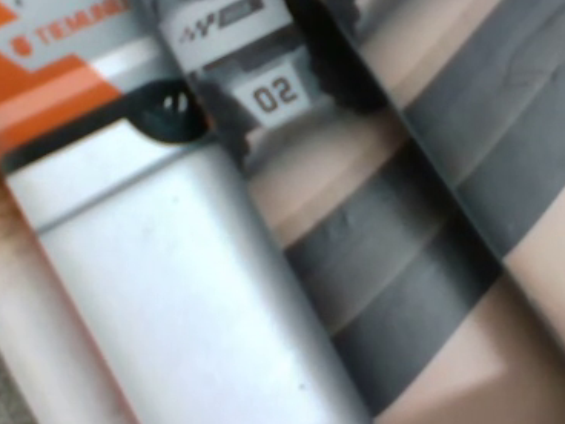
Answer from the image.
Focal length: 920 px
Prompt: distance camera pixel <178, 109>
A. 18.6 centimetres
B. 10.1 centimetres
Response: B

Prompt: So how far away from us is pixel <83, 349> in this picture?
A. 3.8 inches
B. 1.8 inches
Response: A

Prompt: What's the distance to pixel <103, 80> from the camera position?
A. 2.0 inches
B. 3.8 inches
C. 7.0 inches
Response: B

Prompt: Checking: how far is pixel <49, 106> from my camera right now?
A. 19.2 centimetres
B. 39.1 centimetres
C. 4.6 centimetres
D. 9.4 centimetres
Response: D

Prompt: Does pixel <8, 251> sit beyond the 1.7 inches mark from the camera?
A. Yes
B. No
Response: A

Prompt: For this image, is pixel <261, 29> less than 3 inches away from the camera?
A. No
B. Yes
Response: A

